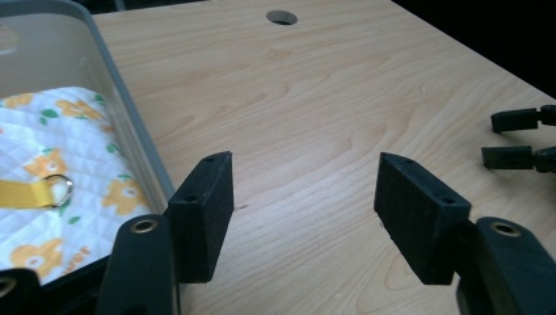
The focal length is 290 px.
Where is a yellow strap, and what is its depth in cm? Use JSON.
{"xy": [25, 194], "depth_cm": 18.1}
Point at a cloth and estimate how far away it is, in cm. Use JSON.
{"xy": [72, 163], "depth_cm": 19.6}
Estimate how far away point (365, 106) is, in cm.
33.3
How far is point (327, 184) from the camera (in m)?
0.257
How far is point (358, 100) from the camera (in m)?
0.338
